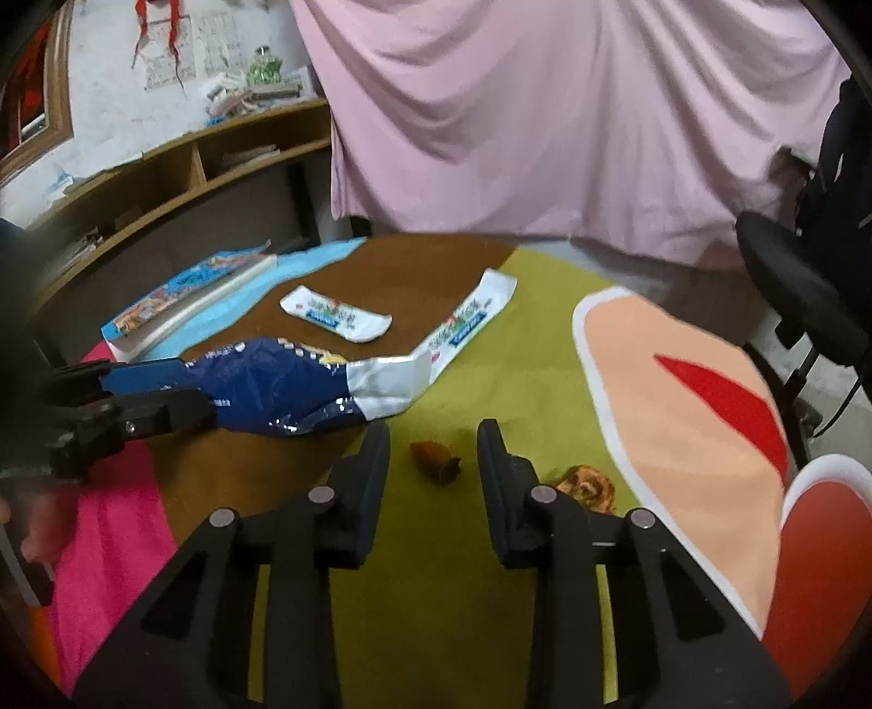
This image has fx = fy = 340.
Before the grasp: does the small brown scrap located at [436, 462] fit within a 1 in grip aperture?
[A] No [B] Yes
[B]
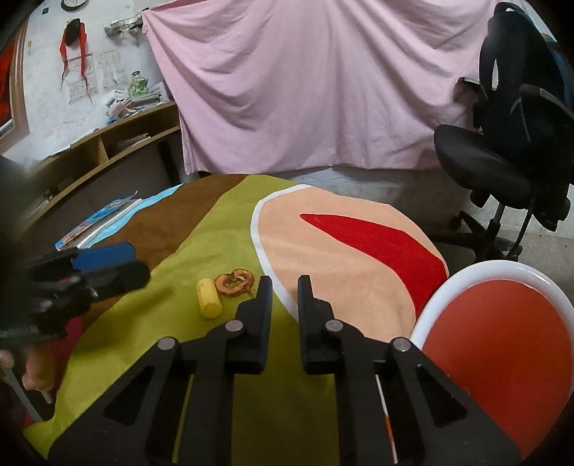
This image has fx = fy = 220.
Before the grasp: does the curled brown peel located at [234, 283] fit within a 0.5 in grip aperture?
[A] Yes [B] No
[B]
